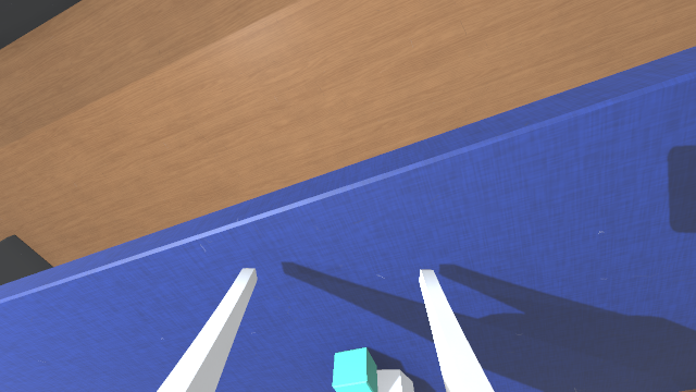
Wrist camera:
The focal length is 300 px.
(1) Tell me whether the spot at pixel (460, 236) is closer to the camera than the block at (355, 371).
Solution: yes
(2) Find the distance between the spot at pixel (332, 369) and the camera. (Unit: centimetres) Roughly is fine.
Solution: 25 centimetres
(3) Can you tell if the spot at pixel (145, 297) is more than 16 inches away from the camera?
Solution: no
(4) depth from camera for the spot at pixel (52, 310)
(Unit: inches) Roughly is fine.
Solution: 9 inches
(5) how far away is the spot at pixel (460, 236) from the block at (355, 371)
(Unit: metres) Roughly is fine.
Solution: 0.13 metres
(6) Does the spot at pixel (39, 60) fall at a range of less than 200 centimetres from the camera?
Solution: yes
